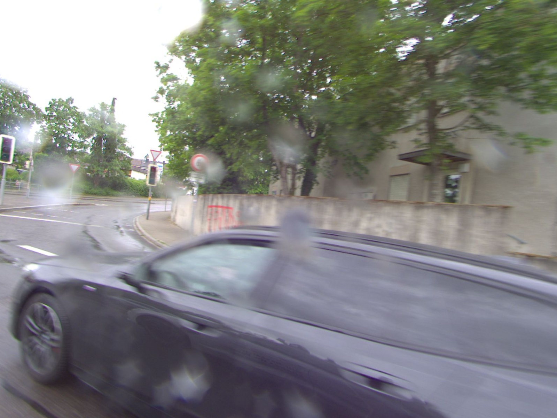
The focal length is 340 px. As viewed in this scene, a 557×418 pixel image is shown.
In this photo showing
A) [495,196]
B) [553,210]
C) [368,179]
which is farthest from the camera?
[368,179]

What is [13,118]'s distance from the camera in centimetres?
4448

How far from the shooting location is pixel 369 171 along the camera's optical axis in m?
16.7

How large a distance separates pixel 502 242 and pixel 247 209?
24.0 ft

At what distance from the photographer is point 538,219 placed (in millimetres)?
10145

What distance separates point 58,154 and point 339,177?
43277mm

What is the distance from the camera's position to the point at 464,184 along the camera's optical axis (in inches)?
496

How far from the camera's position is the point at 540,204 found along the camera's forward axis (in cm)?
1015

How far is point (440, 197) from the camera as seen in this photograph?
9.62 m

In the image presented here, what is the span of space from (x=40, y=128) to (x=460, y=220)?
57.3 m

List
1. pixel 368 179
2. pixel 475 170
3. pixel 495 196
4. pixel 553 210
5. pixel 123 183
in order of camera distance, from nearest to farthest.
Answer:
pixel 553 210
pixel 495 196
pixel 475 170
pixel 368 179
pixel 123 183

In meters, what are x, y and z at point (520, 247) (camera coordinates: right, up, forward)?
(7.17, -1.10, 10.48)

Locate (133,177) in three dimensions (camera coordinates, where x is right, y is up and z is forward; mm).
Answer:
(-30666, 6349, 71515)

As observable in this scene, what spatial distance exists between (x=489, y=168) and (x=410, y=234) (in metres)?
5.92

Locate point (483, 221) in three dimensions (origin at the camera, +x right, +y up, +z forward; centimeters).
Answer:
(404, -24, 696)

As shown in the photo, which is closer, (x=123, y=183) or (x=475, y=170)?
(x=475, y=170)

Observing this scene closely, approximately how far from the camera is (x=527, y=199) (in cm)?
1050

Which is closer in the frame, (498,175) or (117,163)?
(498,175)

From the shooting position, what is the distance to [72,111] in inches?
1852

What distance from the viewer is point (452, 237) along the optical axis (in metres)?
7.28

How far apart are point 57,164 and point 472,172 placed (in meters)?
54.8

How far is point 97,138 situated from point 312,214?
195 ft

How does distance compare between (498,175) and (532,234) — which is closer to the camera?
(532,234)
